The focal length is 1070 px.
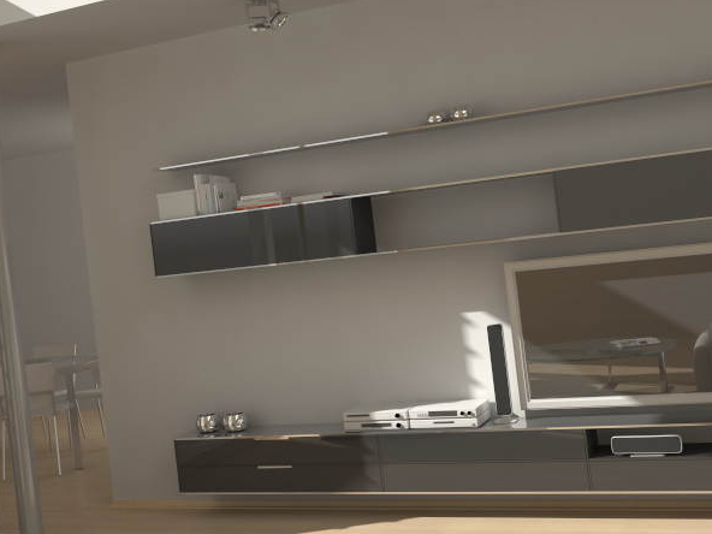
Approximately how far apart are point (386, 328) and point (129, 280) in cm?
162

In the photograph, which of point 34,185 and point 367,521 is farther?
point 34,185

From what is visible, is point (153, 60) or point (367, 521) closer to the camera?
point (367, 521)

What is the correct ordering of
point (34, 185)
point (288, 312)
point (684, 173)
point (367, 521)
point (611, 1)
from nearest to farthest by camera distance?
point (684, 173)
point (611, 1)
point (367, 521)
point (288, 312)
point (34, 185)

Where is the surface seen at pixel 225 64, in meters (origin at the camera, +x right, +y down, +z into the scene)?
(-0.73, -1.14, 5.93)

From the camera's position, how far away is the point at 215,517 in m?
5.89

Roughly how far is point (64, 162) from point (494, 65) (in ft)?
21.7

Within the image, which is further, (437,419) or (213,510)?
(213,510)

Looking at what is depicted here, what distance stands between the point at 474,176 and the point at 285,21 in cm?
124

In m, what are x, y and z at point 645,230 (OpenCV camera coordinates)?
(1.36, -0.18, 5.22)

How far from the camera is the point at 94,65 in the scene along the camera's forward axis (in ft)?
20.5

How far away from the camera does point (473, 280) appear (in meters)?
5.52

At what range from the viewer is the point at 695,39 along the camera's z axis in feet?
16.7

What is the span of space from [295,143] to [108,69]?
1.30 metres

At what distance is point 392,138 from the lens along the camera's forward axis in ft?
18.4

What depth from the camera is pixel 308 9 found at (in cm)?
570

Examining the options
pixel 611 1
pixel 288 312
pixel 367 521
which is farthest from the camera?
pixel 288 312

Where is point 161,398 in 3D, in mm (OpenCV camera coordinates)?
(-1140, 774, 6216)

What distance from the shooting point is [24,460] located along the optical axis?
550cm

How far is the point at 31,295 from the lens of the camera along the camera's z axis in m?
11.1

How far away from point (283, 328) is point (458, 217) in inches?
46.1

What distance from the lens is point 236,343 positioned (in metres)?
6.02

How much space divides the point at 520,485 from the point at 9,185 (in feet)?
25.2
